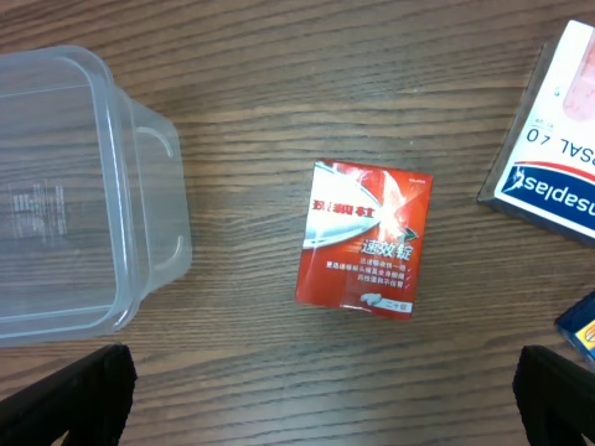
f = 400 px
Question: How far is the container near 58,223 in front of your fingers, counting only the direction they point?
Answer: 18.9 cm

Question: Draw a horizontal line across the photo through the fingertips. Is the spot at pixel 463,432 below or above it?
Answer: Below

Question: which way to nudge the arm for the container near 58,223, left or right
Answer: Left

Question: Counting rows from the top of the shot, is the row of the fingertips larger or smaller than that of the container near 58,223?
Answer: Larger

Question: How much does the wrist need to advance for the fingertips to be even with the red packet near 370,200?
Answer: 14.8 cm

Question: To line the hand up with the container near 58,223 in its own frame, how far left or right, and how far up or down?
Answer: Left by 18.9 cm; down by 5.0 cm

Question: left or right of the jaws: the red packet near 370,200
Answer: Right

